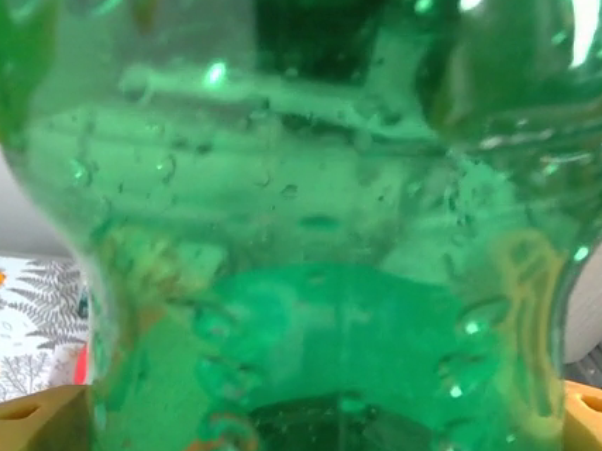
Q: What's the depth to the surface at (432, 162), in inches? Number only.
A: 2.1
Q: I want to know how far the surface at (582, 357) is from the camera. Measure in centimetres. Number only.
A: 78.5
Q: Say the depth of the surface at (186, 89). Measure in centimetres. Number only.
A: 4.9
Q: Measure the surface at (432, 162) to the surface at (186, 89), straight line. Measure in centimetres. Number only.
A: 2.4
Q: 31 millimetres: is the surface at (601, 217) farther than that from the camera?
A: yep
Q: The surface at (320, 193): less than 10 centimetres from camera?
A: yep
